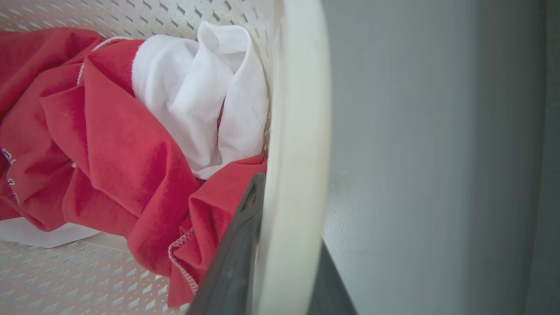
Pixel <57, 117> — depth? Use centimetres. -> About 12.7 centimeters.
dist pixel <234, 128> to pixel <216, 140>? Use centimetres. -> About 1.9 centimeters.
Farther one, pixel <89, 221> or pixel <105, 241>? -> Pixel <105, 241>.
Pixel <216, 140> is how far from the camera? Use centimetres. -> About 16.1 centimeters.
